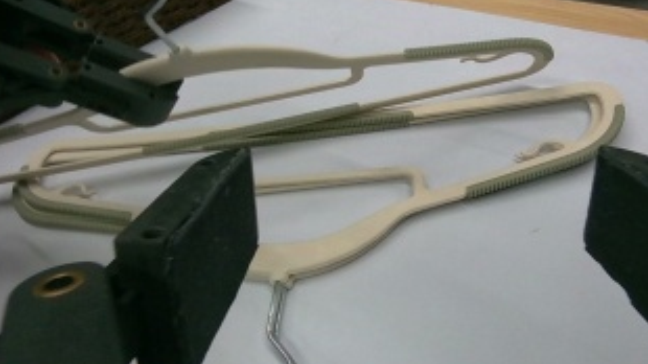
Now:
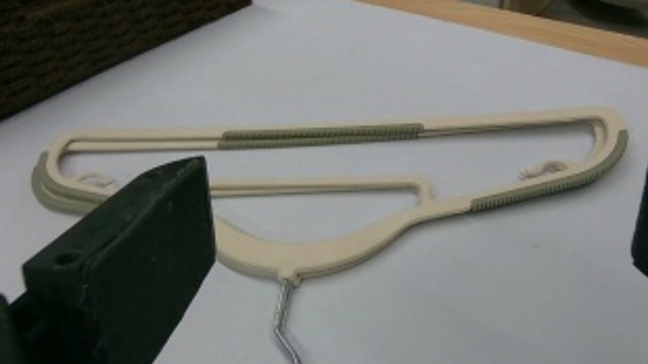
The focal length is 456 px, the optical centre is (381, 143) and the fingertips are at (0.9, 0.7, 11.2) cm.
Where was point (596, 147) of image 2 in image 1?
[592, 124]
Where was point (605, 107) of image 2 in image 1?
[599, 82]
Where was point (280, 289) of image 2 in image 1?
[273, 292]
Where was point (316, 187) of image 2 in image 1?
[306, 183]
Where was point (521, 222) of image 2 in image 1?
[519, 206]
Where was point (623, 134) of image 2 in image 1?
[619, 109]
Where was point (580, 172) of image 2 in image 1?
[576, 151]
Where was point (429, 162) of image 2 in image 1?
[421, 150]
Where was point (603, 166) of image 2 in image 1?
[600, 143]
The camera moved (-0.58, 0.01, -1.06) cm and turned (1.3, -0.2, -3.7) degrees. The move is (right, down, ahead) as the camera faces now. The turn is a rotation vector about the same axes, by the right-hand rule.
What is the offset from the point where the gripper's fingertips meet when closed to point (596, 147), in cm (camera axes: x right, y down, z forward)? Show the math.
Same point in image 1: (592, 124)
Lens distortion: small
Corrected for the turn = (592, 124) rotated by (-1.3, 0.2, 3.7) degrees = (594, 148)
Disparity in x = 594 - 596 = -2 px, too small to triangulate
Estimated depth: about 30.1 cm
Right of the camera = (x - centre x) * depth / focal length = (596 - 381) * 30.1 / 456 = 14.2 cm
Down from the camera = (y - centre y) * depth / focal length = (147 - 143) * 30.1 / 456 = 0.3 cm
Offset = (right, down, depth) - fingertips = (14.2, 0.3, 30.1) - (0.9, 0.7, 11.2) = (13.3, -0.4, 18.9) cm
If I closed now, would that point be between the fingertips? no
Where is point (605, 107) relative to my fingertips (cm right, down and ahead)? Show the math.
Same point in image 1: (599, 82)
Lens distortion: small
Corrected for the turn = (599, 82) rotated by (-1.3, 0.2, 3.7) degrees = (604, 107)
Disparity in x = 604 - 605 = -1 px, too small to triangulate
Estimated depth: about 32.4 cm
Right of the camera = (x - centre x) * depth / focal length = (605 - 381) * 32.4 / 456 = 15.9 cm
Down from the camera = (y - centre y) * depth / focal length = (107 - 143) * 32.4 / 456 = -2.6 cm
Offset = (right, down, depth) - fingertips = (15.9, -2.6, 32.4) - (0.9, 0.7, 11.2) = (15.0, -3.3, 21.2) cm
If I closed now, would that point be between the fingertips? no
